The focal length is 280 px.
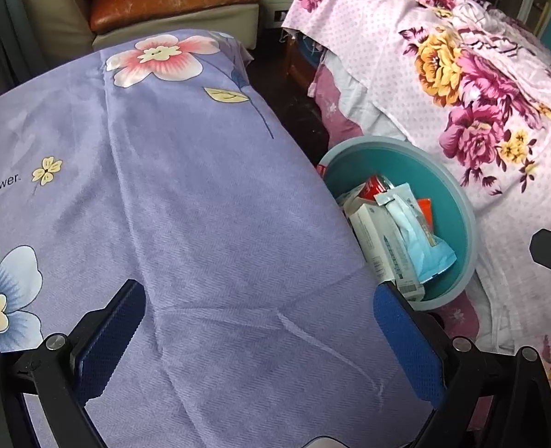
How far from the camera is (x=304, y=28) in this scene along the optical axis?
0.517 m

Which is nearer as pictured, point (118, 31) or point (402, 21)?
point (402, 21)

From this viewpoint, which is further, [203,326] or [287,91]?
[287,91]

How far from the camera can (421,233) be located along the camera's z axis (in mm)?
324

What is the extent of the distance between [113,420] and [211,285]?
12.4 cm

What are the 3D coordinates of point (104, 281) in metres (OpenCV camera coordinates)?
(-0.125, 0.045, 0.180)

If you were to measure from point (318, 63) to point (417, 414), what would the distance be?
2.414 feet

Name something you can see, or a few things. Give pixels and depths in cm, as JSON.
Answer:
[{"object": "teal round bin", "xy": [461, 224], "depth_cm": 33.0}, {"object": "purple cloth", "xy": [155, 201], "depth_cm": 21.7}]

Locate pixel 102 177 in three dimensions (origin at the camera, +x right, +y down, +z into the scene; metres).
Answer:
(-0.158, -0.041, 0.221)

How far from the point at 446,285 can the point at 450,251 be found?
46 mm

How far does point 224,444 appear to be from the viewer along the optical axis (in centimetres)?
13.9

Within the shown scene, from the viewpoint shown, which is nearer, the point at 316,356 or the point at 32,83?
the point at 316,356

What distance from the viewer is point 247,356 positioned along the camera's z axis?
170 mm

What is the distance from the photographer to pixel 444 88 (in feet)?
1.149

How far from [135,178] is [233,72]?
0.184 metres

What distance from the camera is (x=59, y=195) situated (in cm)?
20.7

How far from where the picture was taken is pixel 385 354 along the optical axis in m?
0.179

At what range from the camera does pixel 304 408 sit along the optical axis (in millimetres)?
157
